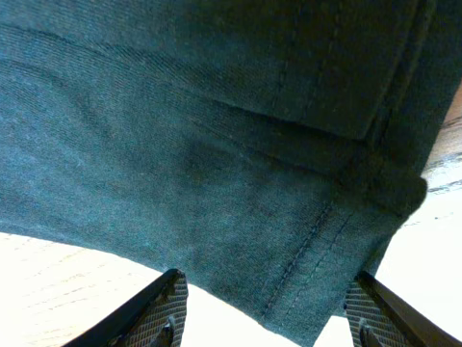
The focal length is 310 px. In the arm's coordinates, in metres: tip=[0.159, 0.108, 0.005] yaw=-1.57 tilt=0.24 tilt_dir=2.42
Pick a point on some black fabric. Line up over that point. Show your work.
Black fabric: pixel (198, 133)
Going straight down, the gripper lands at: (269, 267)
Gap right in the picture ≈ -0.021 m
Gap up in the picture ≈ 0.043 m
Picture right, in the arm's axes = (cos(yaw), sin(yaw)) = (cos(-1.57), sin(-1.57)) = (0.001, -1.000)
Picture up, in the arm's axes = (-sin(yaw), cos(yaw)) = (1.000, 0.001)
Move = gap right · picture right + gap up · picture up = -0.021 · (0.001, -1.000) + 0.043 · (1.000, 0.001) = (0.043, 0.021) m
New position = tip + move = (0.159, 0.108) + (0.043, 0.021) = (0.202, 0.129) m
Distance to move = √(0.043² + 0.021²) = 0.048 m
Lined up to begin with (within 0.02 m)? 0.048 ≥ 0.02, so no
